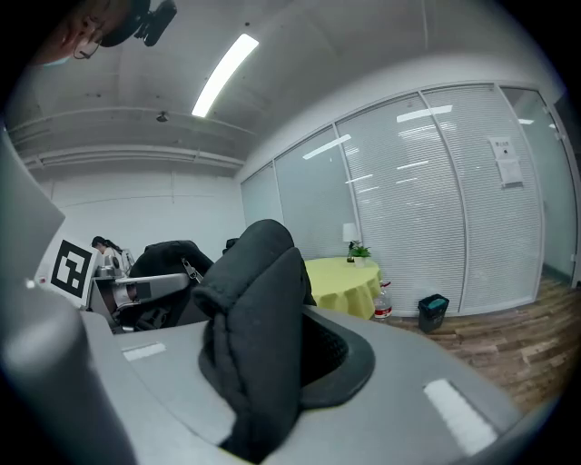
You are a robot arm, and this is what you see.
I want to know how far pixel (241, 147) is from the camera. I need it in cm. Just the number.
281.7
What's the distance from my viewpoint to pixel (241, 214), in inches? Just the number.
119.6
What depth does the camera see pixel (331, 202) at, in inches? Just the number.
65.7
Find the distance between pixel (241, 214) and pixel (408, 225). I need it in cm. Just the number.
303.0
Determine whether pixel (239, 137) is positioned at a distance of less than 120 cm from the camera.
No.
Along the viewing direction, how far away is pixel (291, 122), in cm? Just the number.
189.2
